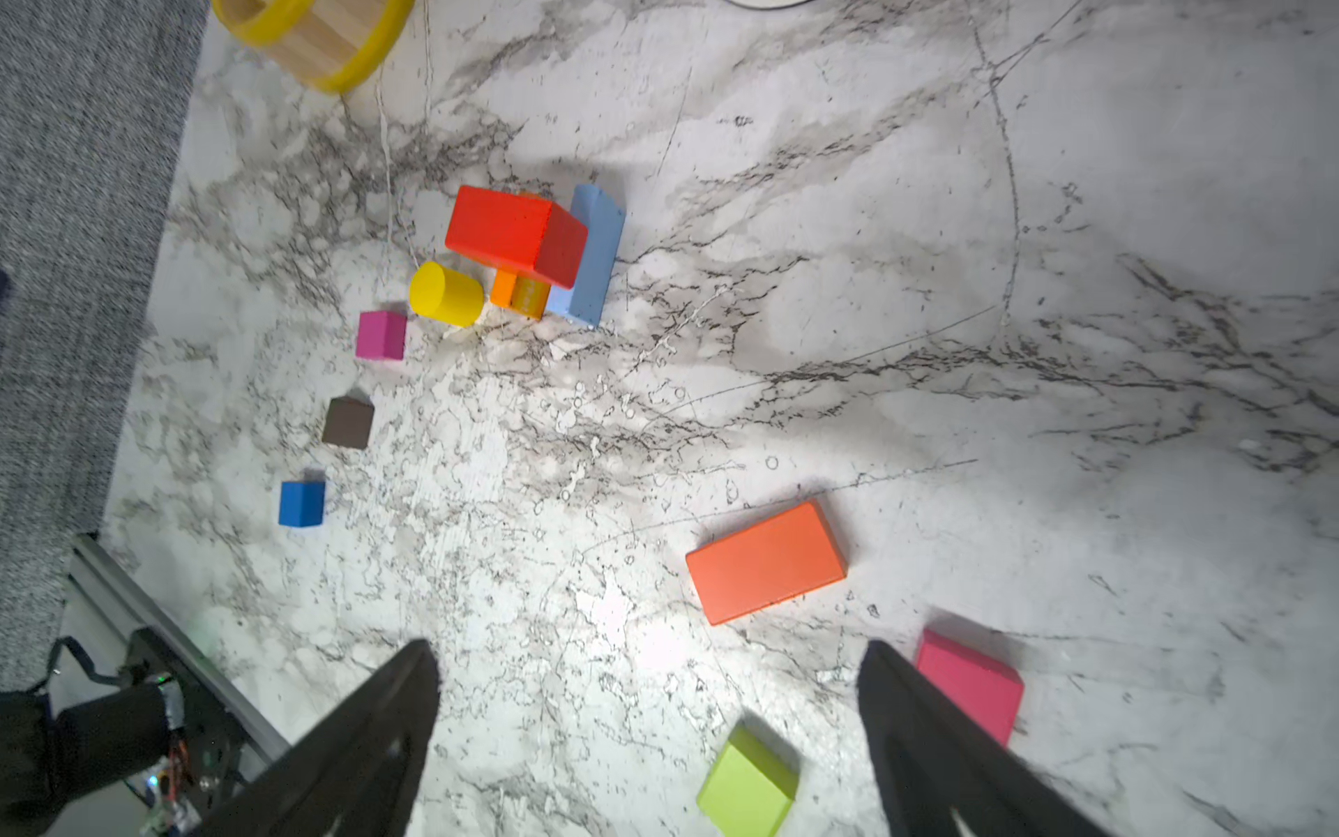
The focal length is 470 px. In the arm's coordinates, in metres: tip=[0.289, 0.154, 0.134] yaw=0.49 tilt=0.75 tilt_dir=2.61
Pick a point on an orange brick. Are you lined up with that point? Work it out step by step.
Orange brick: pixel (767, 562)
Going straight down, the gripper lands at: (762, 573)
Gap right in the image ≈ 0.002 m
Gap up in the image ≈ 0.004 m
Image right, in the arm's axes = (cos(yaw), sin(yaw)) = (cos(0.49), sin(0.49)) = (0.882, 0.471)
Image up, in the arm's axes = (-sin(yaw), cos(yaw)) = (-0.471, 0.882)
Move = gap right × image right + gap up × image up = 0.002 × (0.882, 0.471) + 0.004 × (-0.471, 0.882) = (0.000, 0.004) m
New position = tip + move = (0.289, 0.154) + (0.000, 0.004) = (0.289, 0.158) m
Length of the move = √(0.000² + 0.004²) = 0.004 m
Lined up (within 0.02 m)? 0.004 < 0.02, so yes
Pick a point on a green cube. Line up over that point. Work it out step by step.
Green cube: pixel (748, 786)
Going straight down, the gripper lands at: (762, 573)
Gap right in the image ≈ -0.009 m
Gap up in the image ≈ -0.077 m
Image right, in the arm's axes = (cos(yaw), sin(yaw)) = (cos(0.49), sin(0.49)) = (0.882, 0.471)
Image up, in the arm's axes = (-sin(yaw), cos(yaw)) = (-0.471, 0.882)
Move = gap right × image right + gap up × image up = -0.009 × (0.882, 0.471) + (-0.077) × (-0.471, 0.882) = (0.028, -0.072) m
New position = tip + move = (0.289, 0.154) + (0.028, -0.072) = (0.317, 0.082) m
Length of the move = √(0.028² + (-0.072)²) = 0.077 m
Lined up already (within 0.02 m)? 0.077 ≥ 0.02, so no
